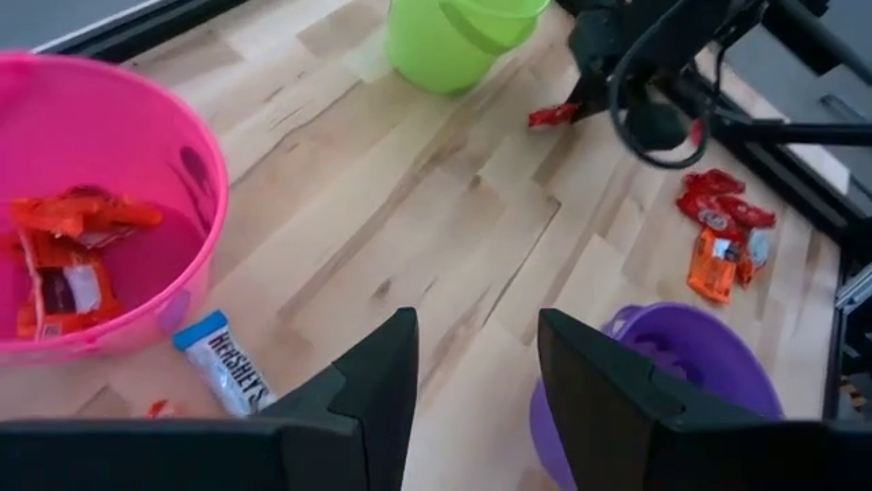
Input: Distance, please: fingertips to the pink cup. Answer in centimeters.
Output: Roughly 26.2 centimeters
